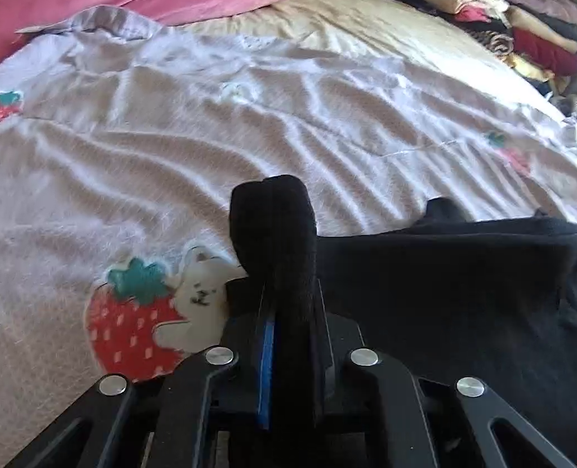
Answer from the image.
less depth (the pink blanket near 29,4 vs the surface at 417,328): The surface at 417,328
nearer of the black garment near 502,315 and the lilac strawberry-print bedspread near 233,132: The black garment
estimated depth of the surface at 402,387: 6.8 centimetres
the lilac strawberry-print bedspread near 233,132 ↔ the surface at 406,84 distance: 27.3 centimetres
